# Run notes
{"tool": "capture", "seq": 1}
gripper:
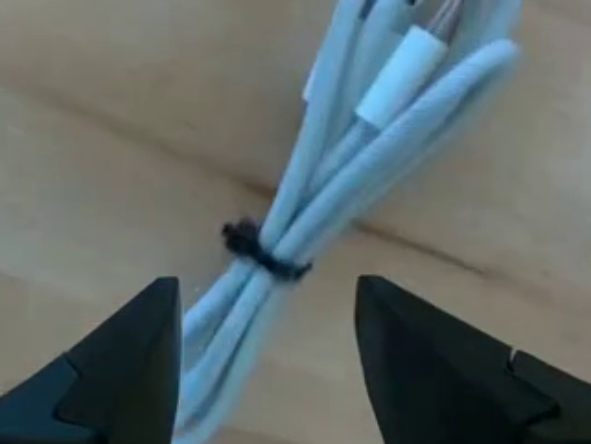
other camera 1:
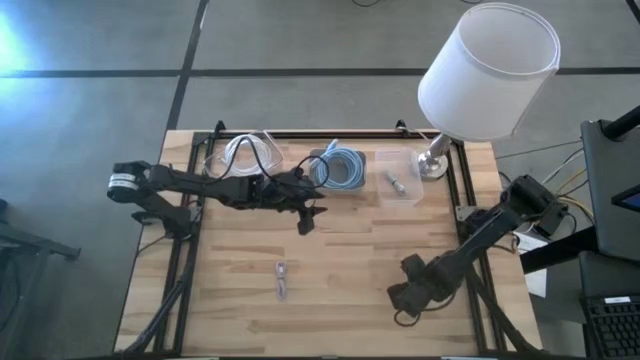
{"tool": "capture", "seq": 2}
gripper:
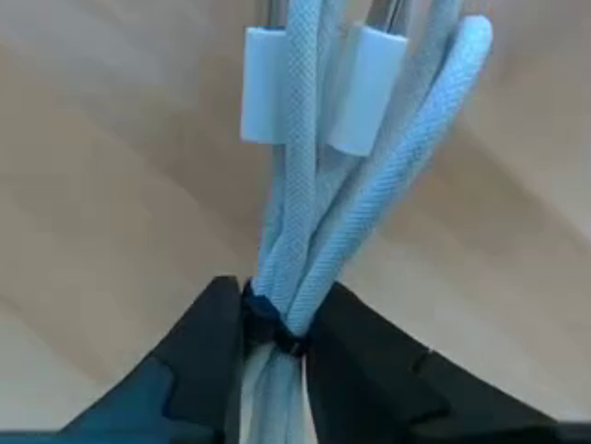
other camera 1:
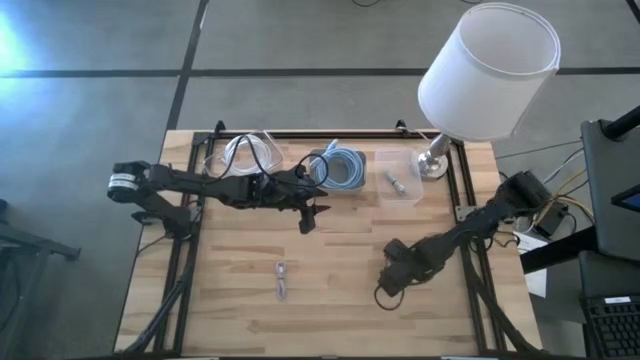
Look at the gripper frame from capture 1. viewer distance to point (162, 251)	0.13 m
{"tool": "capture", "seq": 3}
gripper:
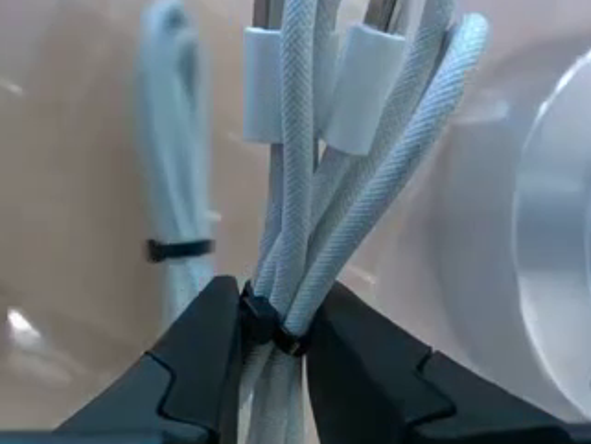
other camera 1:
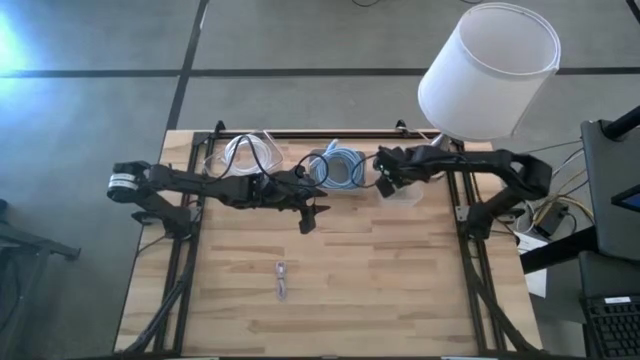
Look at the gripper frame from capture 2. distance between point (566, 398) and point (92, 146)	0.12 m
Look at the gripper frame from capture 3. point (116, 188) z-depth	0.16 m
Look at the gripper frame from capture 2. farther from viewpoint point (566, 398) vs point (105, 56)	Point (566, 398)
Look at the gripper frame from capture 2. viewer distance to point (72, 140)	0.12 m
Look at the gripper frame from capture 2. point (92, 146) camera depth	0.12 m
